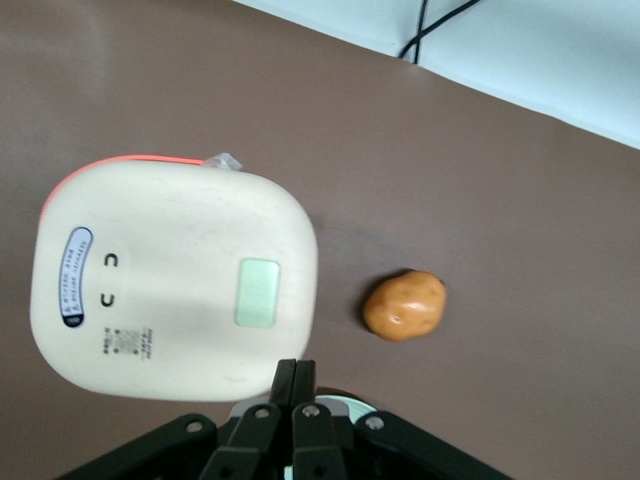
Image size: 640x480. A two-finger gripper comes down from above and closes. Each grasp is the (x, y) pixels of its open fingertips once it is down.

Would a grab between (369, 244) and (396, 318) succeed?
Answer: No

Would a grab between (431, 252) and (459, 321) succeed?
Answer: No

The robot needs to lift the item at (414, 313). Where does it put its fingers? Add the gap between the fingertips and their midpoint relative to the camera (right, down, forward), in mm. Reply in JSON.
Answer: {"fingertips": [[391, 268], [415, 342]], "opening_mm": 87, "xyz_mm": [87, 72, 425]}

